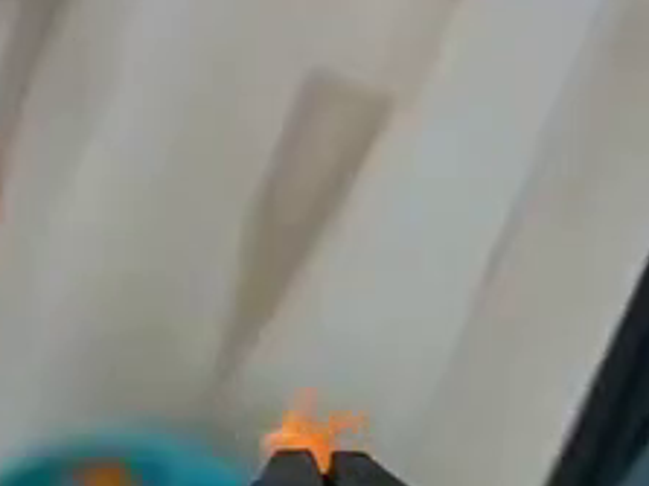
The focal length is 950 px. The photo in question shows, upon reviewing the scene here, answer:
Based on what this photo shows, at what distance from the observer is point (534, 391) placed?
1.104 ft

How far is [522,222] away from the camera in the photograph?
0.333 meters

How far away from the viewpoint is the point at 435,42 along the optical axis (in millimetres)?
325

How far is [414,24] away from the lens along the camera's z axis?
1.064ft

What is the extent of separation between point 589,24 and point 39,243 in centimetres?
19.8

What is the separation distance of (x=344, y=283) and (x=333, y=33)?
0.083 metres

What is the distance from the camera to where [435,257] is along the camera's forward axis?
329mm

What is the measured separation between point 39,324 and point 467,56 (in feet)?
0.557

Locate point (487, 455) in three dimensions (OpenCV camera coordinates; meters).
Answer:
(0.057, 0.076, 0.336)

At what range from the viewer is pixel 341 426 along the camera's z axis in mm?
328

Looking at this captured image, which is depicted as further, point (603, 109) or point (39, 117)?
point (603, 109)

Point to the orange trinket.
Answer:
(309, 429)

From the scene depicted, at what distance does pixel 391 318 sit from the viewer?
0.329 meters

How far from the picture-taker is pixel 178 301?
0.319m

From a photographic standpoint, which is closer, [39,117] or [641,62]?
[39,117]

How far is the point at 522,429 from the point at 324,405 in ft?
0.234

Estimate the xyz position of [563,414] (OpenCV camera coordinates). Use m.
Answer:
(0.084, 0.061, 0.338)
